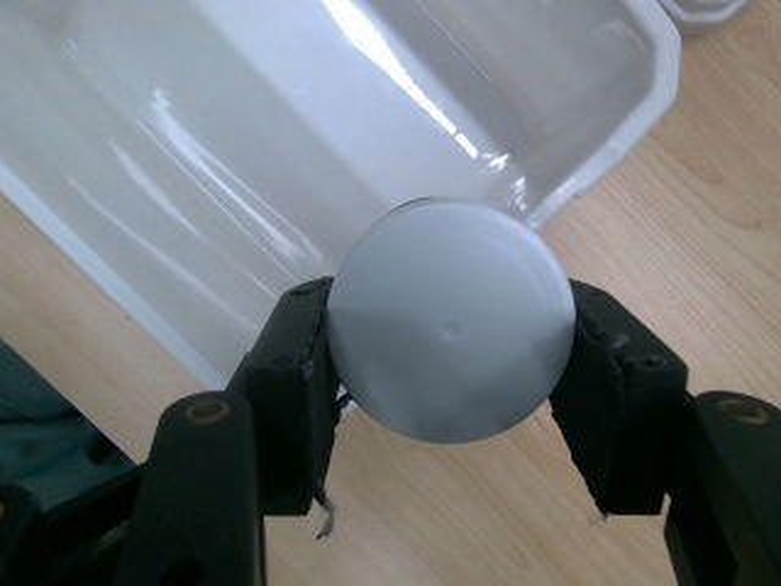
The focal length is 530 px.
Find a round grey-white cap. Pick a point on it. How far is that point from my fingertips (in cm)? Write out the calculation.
Where the fingertips would meet: pixel (441, 323), depth ≈ 11.2 cm
Round grey-white cap: pixel (452, 321), depth ≈ 8.8 cm
Ahead = object depth − fingertip depth = 8.8 − 11.2 = -2.4 cm
Right of the fingertips ≈ 0.0 cm
Down from the fingertips ≈ -0.2 cm
Total distance = √(ahead² + right² + down²) = √((-2.4)² + 0.0² + (-0.2)²) = 2.4 cm
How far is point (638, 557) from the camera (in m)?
0.314
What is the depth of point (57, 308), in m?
0.302
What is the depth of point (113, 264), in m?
0.171
